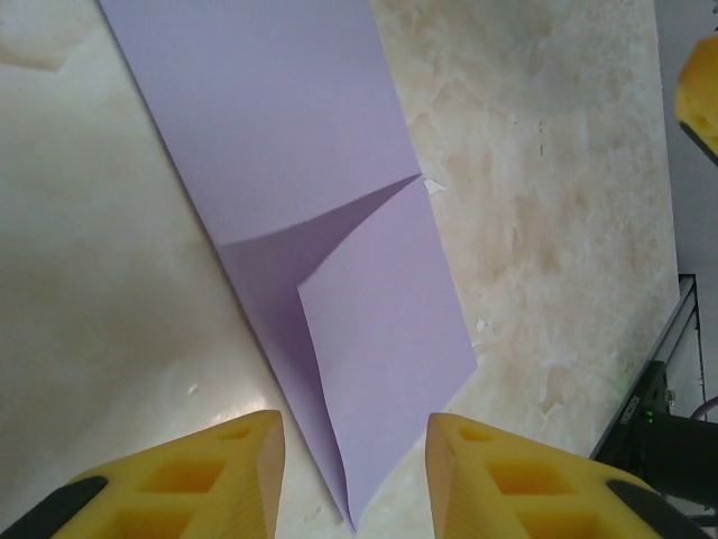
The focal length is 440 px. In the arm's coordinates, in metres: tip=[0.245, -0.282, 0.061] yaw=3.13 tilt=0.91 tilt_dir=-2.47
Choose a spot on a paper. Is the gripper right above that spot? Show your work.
Paper: pixel (270, 94)
Going straight down, the gripper lands at: (241, 399)
Gap right in the picture ≈ 0.006 m
Gap up in the picture ≈ 0.091 m
Picture right, in the arm's axes = (cos(yaw), sin(yaw)) = (cos(3.13), sin(3.13)) = (-1.000, 0.012)
Picture up, in the arm's axes = (-sin(yaw), cos(yaw)) = (-0.012, -1.000)
Move = gap right * picture right + gap up * picture up = 0.006 * (-1.000, 0.012) + 0.091 * (-0.012, -1.000) = (-0.007, -0.091) m
Target = tip + move = (0.245, -0.282) + (-0.007, -0.091) = (0.238, -0.373) m
Length of the move = sqrt((-0.007)^2 + (-0.091)^2) = 0.091 m
Lined up (within 0.02 m)? 0.091 >= 0.02, so no
